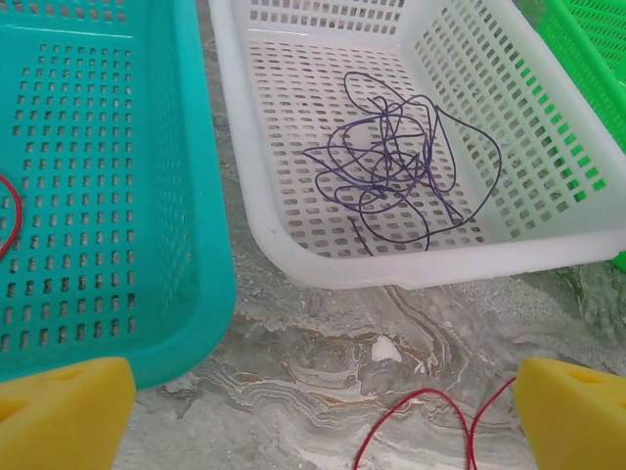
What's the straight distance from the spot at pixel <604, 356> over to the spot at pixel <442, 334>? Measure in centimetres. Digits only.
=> 14.6
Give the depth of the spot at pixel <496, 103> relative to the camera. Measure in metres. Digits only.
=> 0.338
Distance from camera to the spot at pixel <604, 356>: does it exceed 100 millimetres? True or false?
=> True
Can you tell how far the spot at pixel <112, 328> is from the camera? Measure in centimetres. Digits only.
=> 22.5
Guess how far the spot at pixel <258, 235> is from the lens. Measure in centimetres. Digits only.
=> 16.0
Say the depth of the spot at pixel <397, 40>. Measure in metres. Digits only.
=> 0.431
